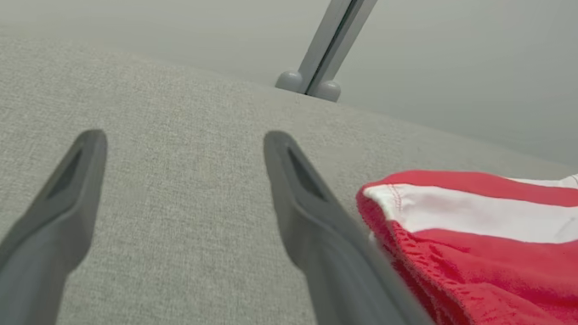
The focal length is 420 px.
Query: Camera distance of the surface at (234, 128) in centimeters?
Result: 32.5 centimeters
Query: What is the depth value of the surface at (226, 280) in centimeters?
Result: 22.1 centimeters
Query: Is it the surface at (254, 239) or the surface at (441, 65) that's farther from the camera?
Result: the surface at (441, 65)
Query: Need depth of the surface at (439, 243) from the camera. Report lengths in centimeters.
Result: 24.7 centimeters
Query: Quick one: the garment seen at (548, 279) nearer the lens than the surface at (252, 37)? Answer yes or no.
Result: yes
Query: If I'm looking through this camera, how far away is the surface at (128, 61) in centimeters?
Result: 36.0 centimeters
Query: Work out how far the surface at (234, 128) is from the garment seen at (548, 279). Report lengths in centimeters.
Result: 20.9 centimeters
Query: What's the 3D distance the surface at (252, 37) to the surface at (254, 239) in centimeters?
Result: 50.3 centimeters
